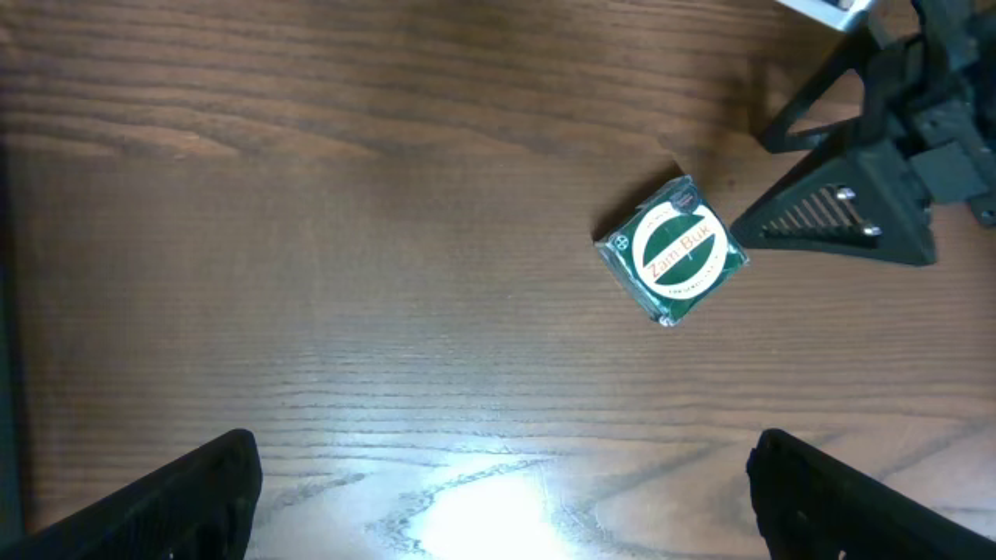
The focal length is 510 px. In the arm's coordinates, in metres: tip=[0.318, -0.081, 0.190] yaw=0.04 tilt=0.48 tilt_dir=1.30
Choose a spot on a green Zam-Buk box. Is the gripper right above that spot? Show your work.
Green Zam-Buk box: at (673, 254)
Spot straight below the gripper: (447, 338)
Gap right in the picture ≈ 0.125 m
Gap up in the picture ≈ 0.050 m
Picture right, in the arm's axes = (cos(yaw), sin(yaw)) = (cos(0.04), sin(0.04)) = (0.999, 0.040)
Picture up, in the arm's axes = (-sin(yaw), cos(yaw)) = (-0.040, 0.999)
Move = gap right × picture right + gap up × picture up = 0.125 × (0.999, 0.040) + 0.050 × (-0.040, 0.999) = (0.123, 0.055) m
Goal = tip + move = (0.318, -0.081) + (0.123, 0.055) = (0.441, -0.026) m
Length of the move = √(0.123² + 0.055²) = 0.135 m
Lined up (within 0.02 m)? 0.135 ≥ 0.02, so no
